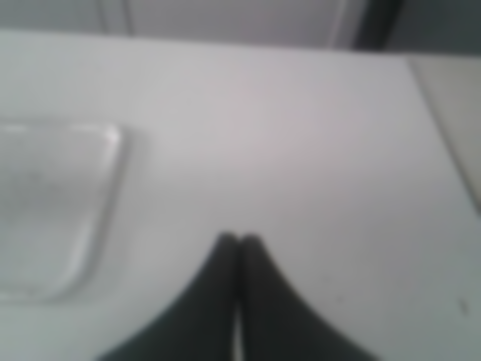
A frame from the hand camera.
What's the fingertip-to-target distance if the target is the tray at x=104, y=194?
around 0.265 m
